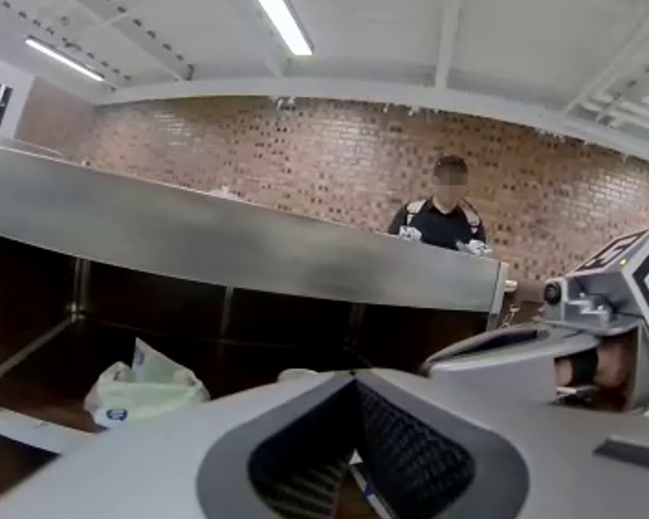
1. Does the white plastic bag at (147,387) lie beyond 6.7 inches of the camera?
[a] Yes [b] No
a
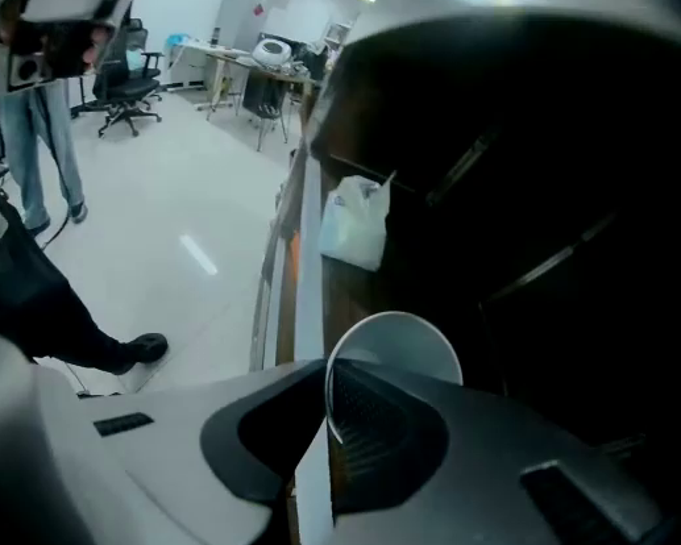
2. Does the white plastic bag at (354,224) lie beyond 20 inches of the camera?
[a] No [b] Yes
a
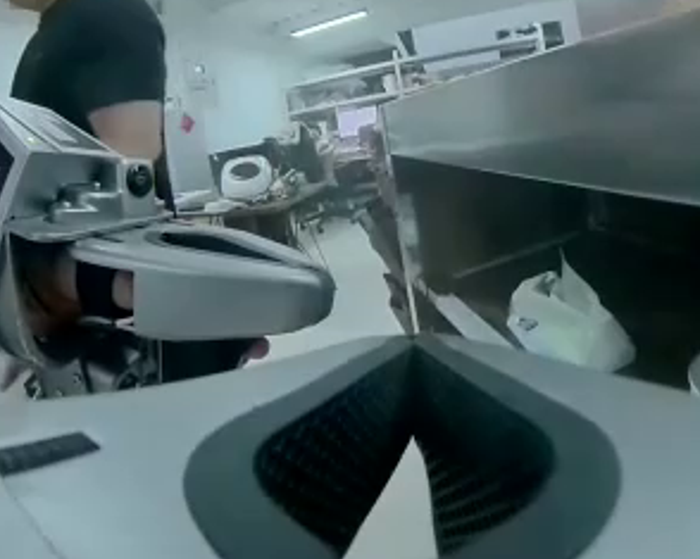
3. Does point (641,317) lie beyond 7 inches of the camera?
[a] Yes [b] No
a
